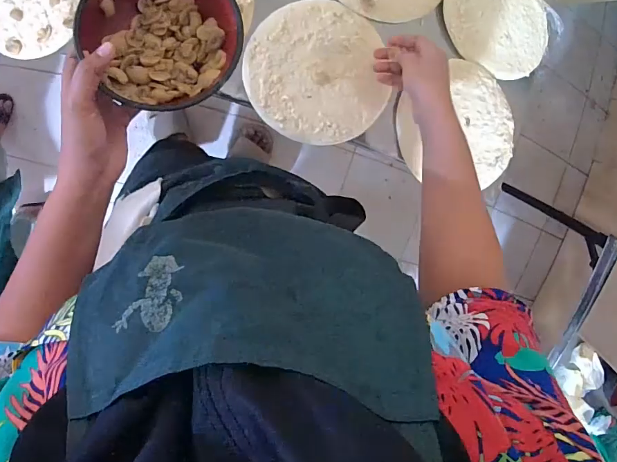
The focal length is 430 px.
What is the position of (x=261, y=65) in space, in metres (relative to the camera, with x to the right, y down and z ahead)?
(-0.056, -0.218, 0.528)

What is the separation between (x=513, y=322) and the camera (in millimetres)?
299

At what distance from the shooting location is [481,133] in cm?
59.5

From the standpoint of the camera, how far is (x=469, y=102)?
58.3cm

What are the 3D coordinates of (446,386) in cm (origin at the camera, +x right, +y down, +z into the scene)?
(7.4, 7.9, 20.3)

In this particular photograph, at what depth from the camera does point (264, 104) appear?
1.770 ft

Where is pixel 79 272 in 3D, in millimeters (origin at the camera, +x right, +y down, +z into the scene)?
(-194, 34, 324)

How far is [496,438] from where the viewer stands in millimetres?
169

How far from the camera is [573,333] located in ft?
2.754

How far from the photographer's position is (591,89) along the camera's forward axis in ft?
4.505

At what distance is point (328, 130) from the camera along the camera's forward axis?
1.854 feet

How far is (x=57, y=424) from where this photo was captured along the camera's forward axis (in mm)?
152
